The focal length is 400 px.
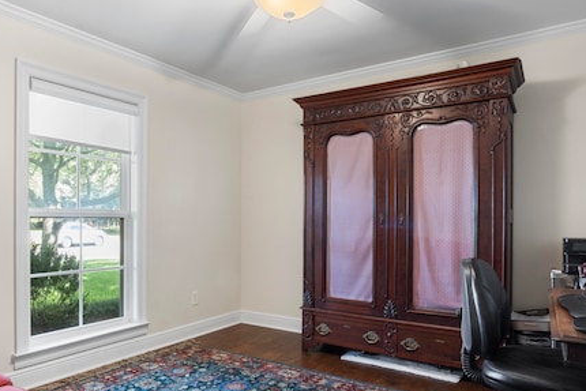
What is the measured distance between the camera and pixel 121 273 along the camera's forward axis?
3.38 m

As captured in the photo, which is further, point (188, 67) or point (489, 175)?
point (188, 67)

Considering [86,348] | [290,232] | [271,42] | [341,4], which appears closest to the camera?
[341,4]

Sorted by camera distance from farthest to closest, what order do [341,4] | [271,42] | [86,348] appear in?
1. [271,42]
2. [86,348]
3. [341,4]

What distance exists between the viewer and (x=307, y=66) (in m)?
3.99

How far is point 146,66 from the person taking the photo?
361cm

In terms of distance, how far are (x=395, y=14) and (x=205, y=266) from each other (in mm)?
2803

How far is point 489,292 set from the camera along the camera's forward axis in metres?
2.04

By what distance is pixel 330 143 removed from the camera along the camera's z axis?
3.74 metres

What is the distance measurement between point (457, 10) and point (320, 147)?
4.54 ft

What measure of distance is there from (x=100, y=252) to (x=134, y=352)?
0.92 m

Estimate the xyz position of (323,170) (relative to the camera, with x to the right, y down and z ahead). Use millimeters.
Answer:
(254, -207, 3722)

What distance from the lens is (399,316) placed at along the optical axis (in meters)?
3.30

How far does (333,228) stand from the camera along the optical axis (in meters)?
3.65

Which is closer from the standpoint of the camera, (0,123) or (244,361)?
(0,123)

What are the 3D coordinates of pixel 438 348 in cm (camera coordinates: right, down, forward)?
(109, 117, 314)

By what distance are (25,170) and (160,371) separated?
1773mm

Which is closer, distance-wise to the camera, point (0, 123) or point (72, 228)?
point (0, 123)

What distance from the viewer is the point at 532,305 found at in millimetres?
3332

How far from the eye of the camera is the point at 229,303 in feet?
14.6

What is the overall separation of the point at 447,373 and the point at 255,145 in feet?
9.78

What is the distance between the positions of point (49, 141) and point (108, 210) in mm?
719

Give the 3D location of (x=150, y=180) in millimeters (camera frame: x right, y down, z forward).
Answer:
(-1312, -134, 3582)
